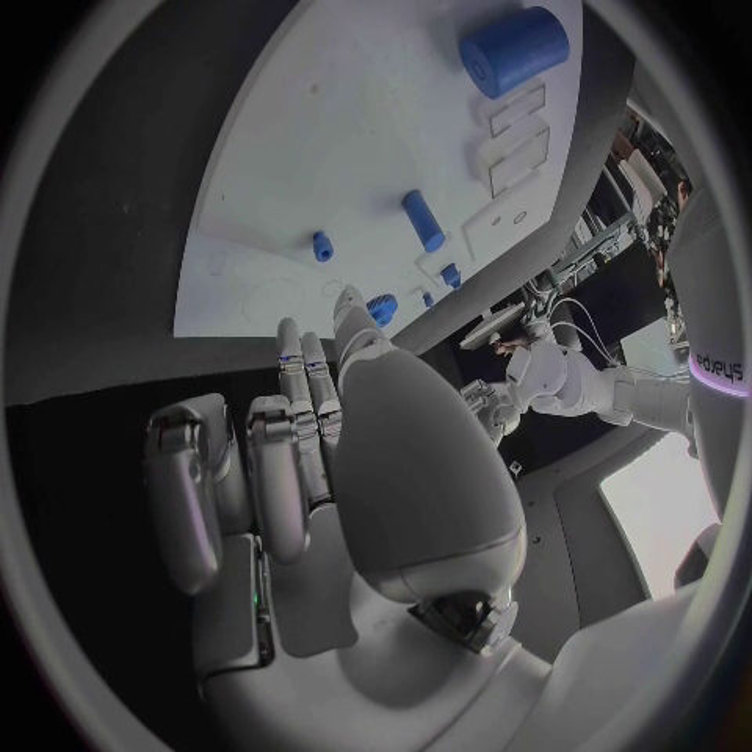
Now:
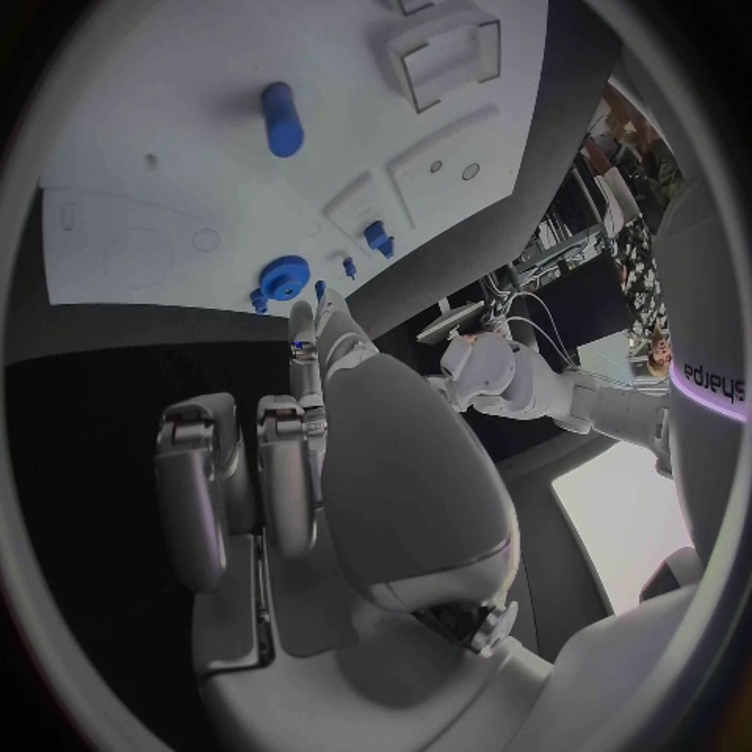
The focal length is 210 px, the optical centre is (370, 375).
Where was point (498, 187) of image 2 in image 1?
[539, 219]
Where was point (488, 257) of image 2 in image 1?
[529, 268]
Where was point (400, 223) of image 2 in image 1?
[465, 260]
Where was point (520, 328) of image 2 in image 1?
[564, 331]
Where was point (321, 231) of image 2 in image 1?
[411, 275]
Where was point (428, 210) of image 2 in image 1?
[486, 248]
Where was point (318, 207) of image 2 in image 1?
[413, 260]
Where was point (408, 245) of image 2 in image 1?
[468, 274]
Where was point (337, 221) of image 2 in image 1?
[424, 268]
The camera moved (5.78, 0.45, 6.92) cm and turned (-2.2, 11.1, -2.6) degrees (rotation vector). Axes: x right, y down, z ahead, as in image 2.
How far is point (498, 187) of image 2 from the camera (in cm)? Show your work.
In image 1: (539, 219)
Lens distortion: too large to triangulate
Estimated depth ≈ 21.2 cm
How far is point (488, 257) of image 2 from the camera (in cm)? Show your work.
In image 1: (529, 268)
Lens distortion: too large to triangulate
Estimated depth ≈ 47.3 cm
